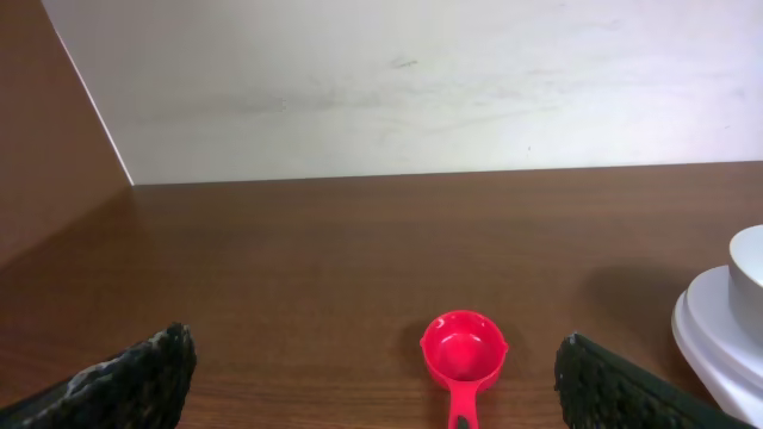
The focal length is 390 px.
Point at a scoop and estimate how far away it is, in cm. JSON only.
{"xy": [465, 346], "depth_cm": 29.6}
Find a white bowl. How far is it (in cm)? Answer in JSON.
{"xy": [745, 248], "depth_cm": 25.9}
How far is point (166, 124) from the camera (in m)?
0.639
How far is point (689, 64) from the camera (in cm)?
51.1
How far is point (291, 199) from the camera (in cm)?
58.5
